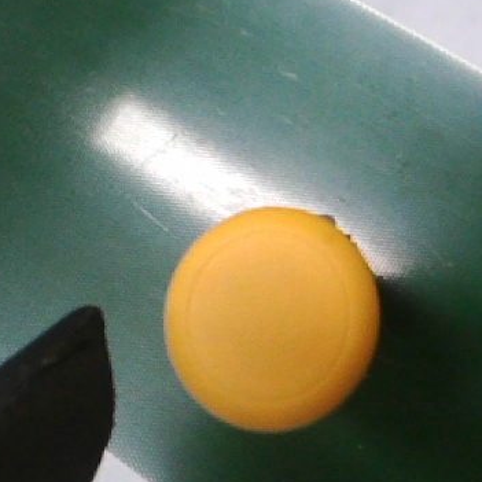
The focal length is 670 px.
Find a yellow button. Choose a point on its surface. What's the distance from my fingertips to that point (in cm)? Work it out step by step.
Where the fingertips would meet: pixel (352, 352), depth ≈ 11.7 cm
Yellow button: pixel (273, 302), depth ≈ 11.8 cm
Ahead = object depth − fingertip depth = 11.8 − 11.7 = 0.1 cm
Right of the fingertips ≈ -1.4 cm
Down from the fingertips ≈ -0.8 cm
Straight-line distance = √(ahead² + right² + down²) = √(0.1² + (-1.4)² + (-0.8)²) = 1.6 cm
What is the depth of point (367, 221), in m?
0.194
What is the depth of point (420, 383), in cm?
18.4
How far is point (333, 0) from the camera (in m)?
0.208
